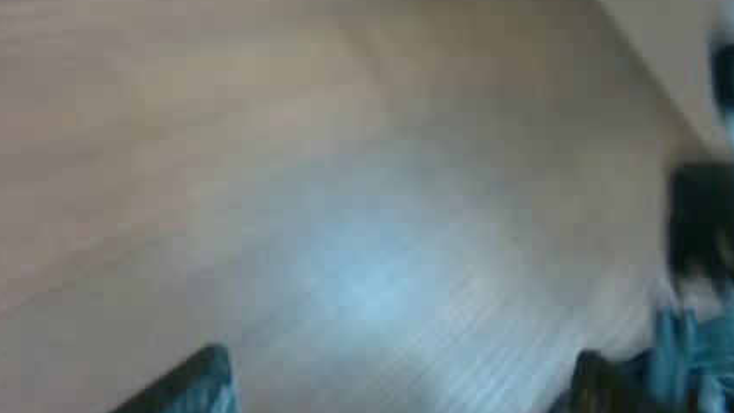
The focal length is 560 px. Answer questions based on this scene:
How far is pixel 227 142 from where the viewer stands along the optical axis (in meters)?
0.340

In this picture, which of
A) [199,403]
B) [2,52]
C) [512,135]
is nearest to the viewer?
[199,403]

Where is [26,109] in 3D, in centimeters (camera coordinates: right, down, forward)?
(-16.6, -4.8, 28.3)

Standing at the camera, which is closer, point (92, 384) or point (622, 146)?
point (92, 384)

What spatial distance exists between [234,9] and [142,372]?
0.246 m

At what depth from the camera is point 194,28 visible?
1.189 feet

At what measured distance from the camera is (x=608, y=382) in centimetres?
7.9

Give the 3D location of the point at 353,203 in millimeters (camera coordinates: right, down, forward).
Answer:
(-8, -3, 375)

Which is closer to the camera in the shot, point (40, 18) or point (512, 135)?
point (40, 18)

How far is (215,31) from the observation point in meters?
0.370

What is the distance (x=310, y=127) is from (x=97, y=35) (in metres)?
0.135

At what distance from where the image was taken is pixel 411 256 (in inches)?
15.09

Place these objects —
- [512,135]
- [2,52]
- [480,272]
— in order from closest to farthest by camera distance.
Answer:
[2,52], [480,272], [512,135]

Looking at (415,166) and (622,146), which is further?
(622,146)

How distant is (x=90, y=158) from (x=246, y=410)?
147 millimetres

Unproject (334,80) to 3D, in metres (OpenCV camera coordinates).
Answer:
(-0.024, -0.094, 0.414)

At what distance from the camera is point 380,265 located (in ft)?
1.200

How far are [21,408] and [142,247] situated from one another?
0.083 metres

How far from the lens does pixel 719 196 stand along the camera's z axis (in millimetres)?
181

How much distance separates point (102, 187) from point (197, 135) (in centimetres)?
6.3

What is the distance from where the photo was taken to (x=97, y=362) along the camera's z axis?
0.836ft

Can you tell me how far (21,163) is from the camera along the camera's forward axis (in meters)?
0.271

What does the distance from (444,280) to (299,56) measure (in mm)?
191
